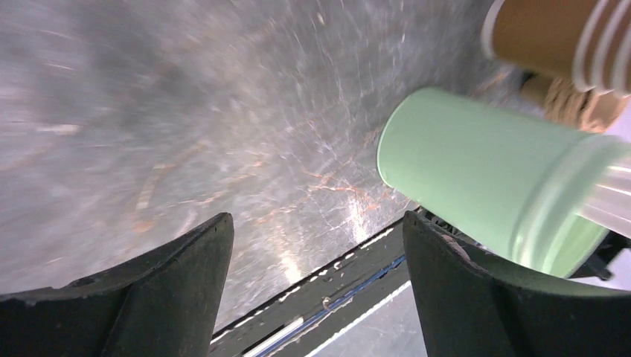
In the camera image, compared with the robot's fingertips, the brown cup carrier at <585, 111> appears higher.
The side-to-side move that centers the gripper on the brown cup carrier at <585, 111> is 27.1cm to the right.
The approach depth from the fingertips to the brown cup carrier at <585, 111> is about 17.6cm.
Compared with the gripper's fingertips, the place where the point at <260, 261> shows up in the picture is lower.
